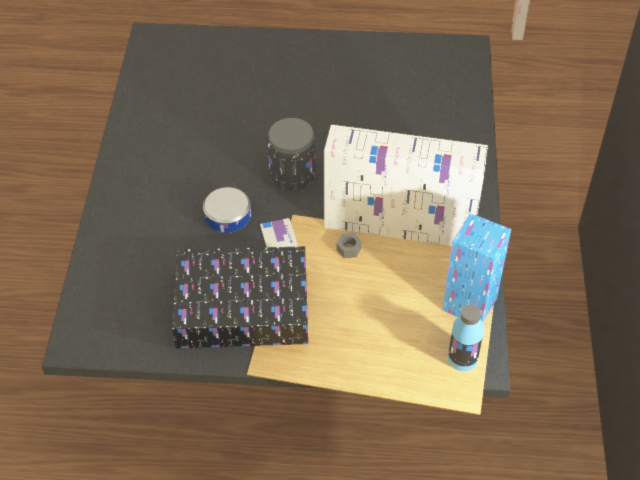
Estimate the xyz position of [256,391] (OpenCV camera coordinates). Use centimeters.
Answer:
(-14.4, 34.4, 243.7)

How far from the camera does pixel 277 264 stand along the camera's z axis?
1805 mm

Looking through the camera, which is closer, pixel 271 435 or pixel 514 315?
pixel 271 435

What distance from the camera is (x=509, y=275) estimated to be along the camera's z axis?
8.669 ft

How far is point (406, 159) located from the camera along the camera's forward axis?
1759mm

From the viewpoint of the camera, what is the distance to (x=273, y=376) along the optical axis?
1.733 meters

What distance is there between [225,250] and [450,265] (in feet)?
1.265

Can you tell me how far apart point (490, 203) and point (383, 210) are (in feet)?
0.749

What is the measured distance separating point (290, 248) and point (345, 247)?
10.6 centimetres

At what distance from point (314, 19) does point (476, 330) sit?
1.814m

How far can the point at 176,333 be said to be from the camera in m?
1.734

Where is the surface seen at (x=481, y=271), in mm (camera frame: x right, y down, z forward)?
(253, 49, 1685)

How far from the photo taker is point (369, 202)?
185.3cm

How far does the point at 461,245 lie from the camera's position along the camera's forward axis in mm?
1665

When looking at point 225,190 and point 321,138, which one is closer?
point 225,190

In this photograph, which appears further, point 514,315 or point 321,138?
point 514,315

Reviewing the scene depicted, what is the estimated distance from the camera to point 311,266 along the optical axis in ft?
6.149
